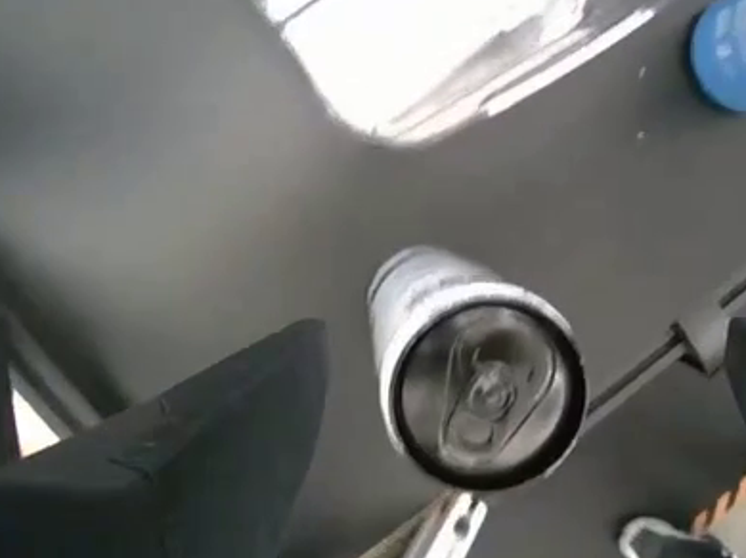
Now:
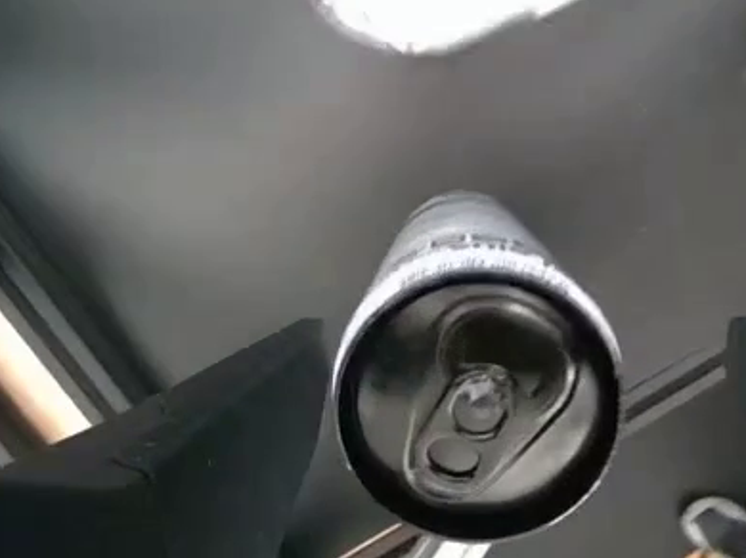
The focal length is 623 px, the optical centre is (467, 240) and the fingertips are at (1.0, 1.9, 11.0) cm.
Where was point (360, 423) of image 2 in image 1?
[409, 414]
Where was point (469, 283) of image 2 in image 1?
[478, 308]
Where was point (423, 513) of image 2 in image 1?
[451, 475]
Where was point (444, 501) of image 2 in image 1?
[466, 466]
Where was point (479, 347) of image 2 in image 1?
[487, 353]
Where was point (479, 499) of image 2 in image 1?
[491, 464]
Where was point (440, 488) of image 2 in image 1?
[465, 457]
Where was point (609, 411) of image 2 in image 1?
[577, 398]
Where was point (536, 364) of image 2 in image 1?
[529, 362]
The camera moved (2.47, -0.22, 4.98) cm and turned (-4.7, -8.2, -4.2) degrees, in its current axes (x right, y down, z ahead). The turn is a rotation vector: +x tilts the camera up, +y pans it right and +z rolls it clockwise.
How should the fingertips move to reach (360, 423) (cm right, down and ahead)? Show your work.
Match in image 1: (409, 414)
Lens distortion: small
With the camera's turn undone = (409, 414) rotated by (4.7, 8.2, 4.2) degrees = (488, 358)
Parallax in x = 488 − 360 = 128 px
Pixels from centre = 488 − 467 = 21 px
Depth = (focal length × move right − pixels from centre × move ahead) ÷ parallax = (623 × 2.47 − 21 × 4.98) ÷ 128 = (1538.81 − 104.58) ÷ 128 = 1434.23 ÷ 128 = 11.2 cm
Right of the camera = (x − centre x) × depth ÷ focal length = (360 − 467) × 11.2 ÷ 623 = -1.9 cm
Down from the camera = (y − centre y) × depth ÷ focal length = (423 − 240) × 11.2 ÷ 623 = 3.3 cm
Offset = (right, down, depth) − fingertips = (-1.9, 3.3, 11.2) − (1.0, 1.9, 11.0) = (-2.9, 1.4, 0.2) cm
Is that point where the fingertips would close? maybe
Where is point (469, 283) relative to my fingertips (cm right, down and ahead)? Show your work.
Match in image 1: (478, 308)
Lens distortion: small
With the camera's turn undone = (478, 308) rotated by (4.7, 8.2, 4.2) degrees = (564, 261)
Parallax in x = 564 − 469 = 95 px
Pixels from centre = 564 − 467 = 97 px
Depth = (focal length × move right − pixels from centre × move ahead) ÷ parallax = (623 × 2.47 − 97 × 4.98) ÷ 95 = (1538.81 − 483.06) ÷ 95 = 1055.75 ÷ 95 = 11.1 cm
Right of the camera = (x − centre x) × depth ÷ focal length = (469 − 467) × 11.1 ÷ 623 = 0.0 cm
Down from the camera = (y − centre y) × depth ÷ focal length = (283 − 240) × 11.1 ÷ 623 = 0.8 cm
Offset = (right, down, depth) − fingertips = (0.0, 0.8, 11.1) − (1.0, 1.9, 11.0) = (-1.0, -1.1, 0.1) cm
Is that point where the fingertips would close? maybe
